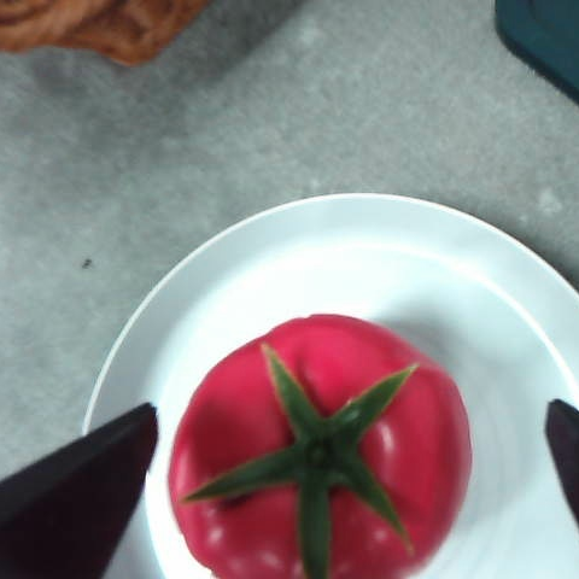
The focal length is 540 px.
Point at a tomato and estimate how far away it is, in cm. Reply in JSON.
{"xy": [413, 445], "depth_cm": 12.4}
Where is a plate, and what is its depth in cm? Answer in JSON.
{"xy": [413, 265], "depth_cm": 19.5}
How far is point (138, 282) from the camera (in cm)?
22.6
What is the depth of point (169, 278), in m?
0.202
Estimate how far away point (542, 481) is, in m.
0.171
